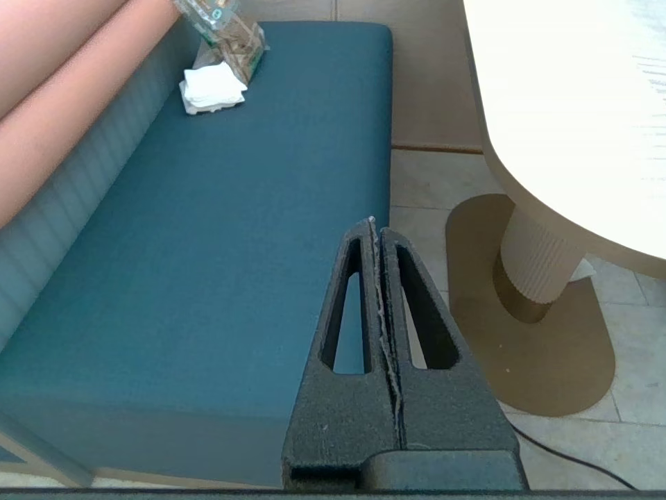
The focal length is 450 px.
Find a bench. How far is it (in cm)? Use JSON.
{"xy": [220, 230], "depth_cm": 78.0}
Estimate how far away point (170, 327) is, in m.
0.653
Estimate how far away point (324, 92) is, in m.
1.092
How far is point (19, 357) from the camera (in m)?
0.637
